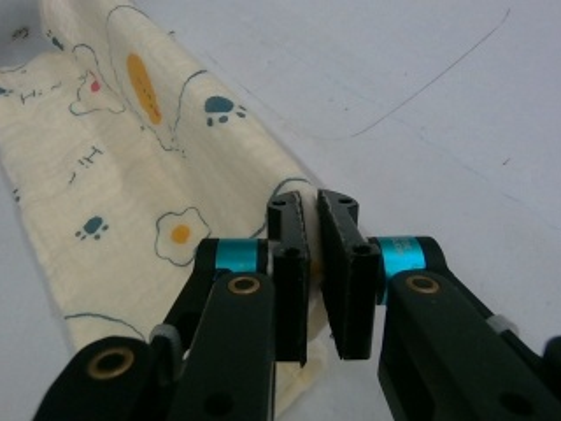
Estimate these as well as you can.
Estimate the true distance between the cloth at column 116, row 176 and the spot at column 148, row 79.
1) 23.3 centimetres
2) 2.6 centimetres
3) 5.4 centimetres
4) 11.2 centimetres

3)

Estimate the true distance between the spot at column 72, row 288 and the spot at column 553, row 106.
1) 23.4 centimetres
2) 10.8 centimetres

1)

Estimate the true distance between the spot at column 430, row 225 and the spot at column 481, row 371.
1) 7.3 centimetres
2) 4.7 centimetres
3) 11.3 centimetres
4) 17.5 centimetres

3)

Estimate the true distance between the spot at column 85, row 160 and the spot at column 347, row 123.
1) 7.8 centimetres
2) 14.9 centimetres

2)

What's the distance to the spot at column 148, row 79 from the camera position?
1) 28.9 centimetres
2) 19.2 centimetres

2)

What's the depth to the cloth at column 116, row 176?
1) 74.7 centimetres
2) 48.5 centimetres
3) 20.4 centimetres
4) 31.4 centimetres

3)

